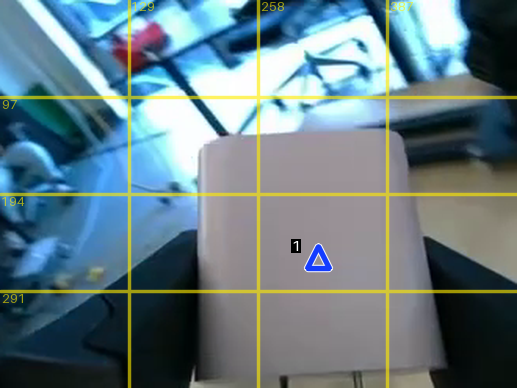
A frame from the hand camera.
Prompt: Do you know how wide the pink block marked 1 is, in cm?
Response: 4.0

